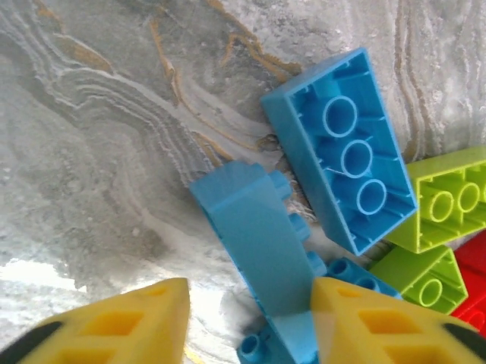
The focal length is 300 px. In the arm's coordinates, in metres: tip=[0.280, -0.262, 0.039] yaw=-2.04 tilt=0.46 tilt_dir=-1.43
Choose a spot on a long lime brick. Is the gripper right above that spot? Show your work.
Long lime brick: pixel (427, 280)
Spot straight below the gripper: (250, 294)
Error right in the image ≈ 0.082 m
Error up in the image ≈ -0.013 m (as if seen from straight overhead; perspective puts the point's pixel above the landing spot)
Image right, in the arm's axes = (cos(yaw), sin(yaw)) = (cos(-2.04), sin(-2.04)) = (-0.452, -0.892)
Image up, in the arm's axes = (-sin(yaw), cos(yaw)) = (0.892, -0.452)
Move = error right × image right + error up × image up = 0.082 × (-0.452, -0.892) + (-0.013) × (0.892, -0.452) = (-0.049, -0.067) m
New position = tip + move = (0.280, -0.262) + (-0.049, -0.067) = (0.231, -0.329) m
Distance to move = √((-0.049)² + (-0.067)²) = 0.083 m
Lined up (within 0.02 m)? 0.083 ≥ 0.02, so no
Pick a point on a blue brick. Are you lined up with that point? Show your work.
Blue brick: pixel (343, 269)
Spot straight below the gripper: (250, 294)
Error right in the image ≈ 0.050 m
Error up in the image ≈ -0.010 m (as if seen from straight overhead; perspective puts the point's pixel above the landing spot)
Image right, in the arm's axes = (cos(yaw), sin(yaw)) = (cos(-2.04), sin(-2.04)) = (-0.452, -0.892)
Image up, in the arm's axes = (-sin(yaw), cos(yaw)) = (0.892, -0.452)
Move = error right × image right + error up × image up = 0.050 × (-0.452, -0.892) + (-0.010) × (0.892, -0.452) = (-0.032, -0.040) m
New position = tip + move = (0.280, -0.262) + (-0.032, -0.040) = (0.248, -0.302) m
Distance to move = √((-0.032)² + (-0.040)²) = 0.051 m
Lined up (within 0.02 m)? 0.051 ≥ 0.02, so no
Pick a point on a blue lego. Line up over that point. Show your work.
Blue lego: pixel (328, 117)
Spot straight below the gripper: (250, 294)
Error right in the image ≈ 0.032 m
Error up in the image ≈ 0.054 m
Image right, in the arm's axes = (cos(yaw), sin(yaw)) = (cos(-2.04), sin(-2.04)) = (-0.452, -0.892)
Image up, in the arm's axes = (-sin(yaw), cos(yaw)) = (0.892, -0.452)
Move = error right × image right + error up × image up = 0.032 × (-0.452, -0.892) + 0.054 × (0.892, -0.452) = (0.034, -0.053) m
New position = tip + move = (0.280, -0.262) + (0.034, -0.053) = (0.314, -0.315) m
Distance to move = √(0.034² + (-0.053)²) = 0.063 m
Lined up before moving (within 0.02 m)? 0.063 ≥ 0.02, so no
